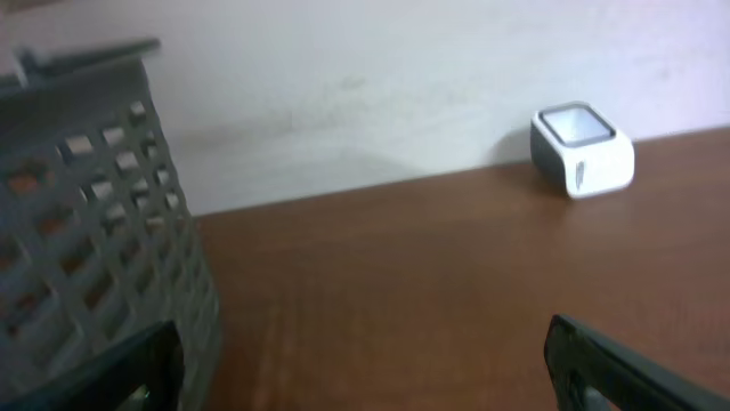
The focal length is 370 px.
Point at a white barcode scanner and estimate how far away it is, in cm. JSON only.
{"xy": [582, 148], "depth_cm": 46.1}
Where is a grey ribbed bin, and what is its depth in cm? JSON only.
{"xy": [105, 274], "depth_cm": 20.9}
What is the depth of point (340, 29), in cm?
53.2
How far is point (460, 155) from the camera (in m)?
0.614
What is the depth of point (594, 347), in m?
0.075
